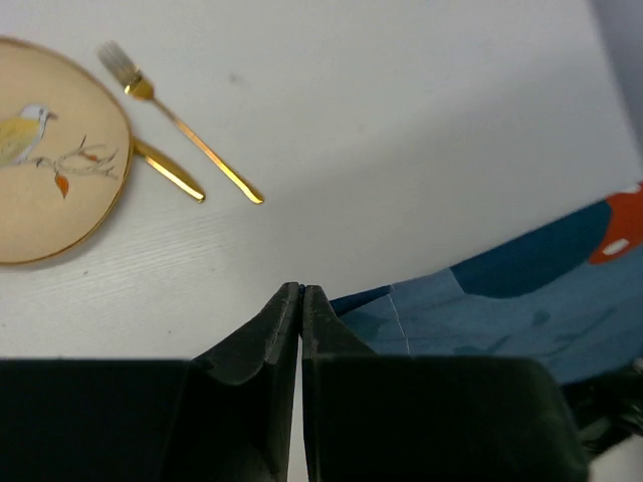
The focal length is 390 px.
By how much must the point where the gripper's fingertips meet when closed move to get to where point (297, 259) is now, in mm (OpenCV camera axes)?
(-15, -4, 268)

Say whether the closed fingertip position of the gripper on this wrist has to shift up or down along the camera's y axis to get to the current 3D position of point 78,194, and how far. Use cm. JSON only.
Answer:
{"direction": "up", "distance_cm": 6.5}

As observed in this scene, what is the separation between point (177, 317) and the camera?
373mm

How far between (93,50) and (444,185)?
0.410 m

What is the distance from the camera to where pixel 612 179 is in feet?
1.940

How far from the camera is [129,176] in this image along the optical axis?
1.231 ft

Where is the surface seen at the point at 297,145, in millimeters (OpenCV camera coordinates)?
(-21, -114, 435)

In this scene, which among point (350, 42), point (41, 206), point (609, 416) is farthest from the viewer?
point (609, 416)

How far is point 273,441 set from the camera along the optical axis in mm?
62

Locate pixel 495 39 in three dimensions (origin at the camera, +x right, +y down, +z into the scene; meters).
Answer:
(0.254, -0.296, 0.553)

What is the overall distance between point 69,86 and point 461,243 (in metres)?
0.450

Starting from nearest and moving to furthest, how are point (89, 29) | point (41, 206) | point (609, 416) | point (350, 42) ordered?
1. point (41, 206)
2. point (89, 29)
3. point (350, 42)
4. point (609, 416)

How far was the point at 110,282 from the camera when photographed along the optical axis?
14.11 inches

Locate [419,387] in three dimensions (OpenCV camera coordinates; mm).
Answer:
(8, 12, 32)

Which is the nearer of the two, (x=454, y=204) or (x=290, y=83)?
(x=290, y=83)

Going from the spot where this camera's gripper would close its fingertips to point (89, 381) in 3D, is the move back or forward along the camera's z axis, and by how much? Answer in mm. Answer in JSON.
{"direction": "back", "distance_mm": 117}

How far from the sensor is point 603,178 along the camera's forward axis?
585mm

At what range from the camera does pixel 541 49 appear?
58.0 centimetres

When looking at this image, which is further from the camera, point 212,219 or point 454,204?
point 454,204

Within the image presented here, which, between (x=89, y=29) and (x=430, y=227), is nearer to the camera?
(x=89, y=29)

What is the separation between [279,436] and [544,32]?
0.721m

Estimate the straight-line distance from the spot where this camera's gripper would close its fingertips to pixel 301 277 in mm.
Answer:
268

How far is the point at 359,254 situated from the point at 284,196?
0.105m

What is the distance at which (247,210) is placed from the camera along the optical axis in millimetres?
408

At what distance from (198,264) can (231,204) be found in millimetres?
70

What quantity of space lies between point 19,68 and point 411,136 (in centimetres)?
40.6

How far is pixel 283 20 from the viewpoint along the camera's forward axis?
0.450 m
